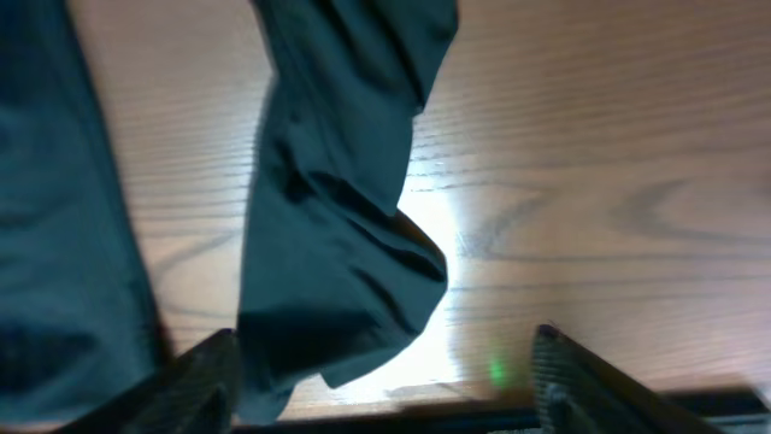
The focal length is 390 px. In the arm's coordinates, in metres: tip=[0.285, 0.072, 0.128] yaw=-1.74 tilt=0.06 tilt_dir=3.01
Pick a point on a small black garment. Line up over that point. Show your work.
Small black garment: pixel (343, 269)
Spot straight below the gripper: (382, 164)
Offset right in the image: about -0.024 m
Offset up in the image: about -0.069 m
Image right, in the arm's axes = (cos(yaw), sin(yaw)) = (cos(-1.74), sin(-1.74)) = (-0.168, -0.986)
Image up, in the arm's axes = (-sin(yaw), cos(yaw)) = (0.986, -0.168)
Move = offset right * image right + offset up * image up = -0.024 * (-0.168, -0.986) + (-0.069) * (0.986, -0.168) = (-0.064, 0.035) m
New position = tip + move = (0.285, 0.072) + (-0.064, 0.035) = (0.221, 0.107) m
Length of the move = sqrt((-0.064)^2 + 0.035^2) = 0.073 m
Lined up to begin with (within 0.02 m)? 0.073 >= 0.02, so no
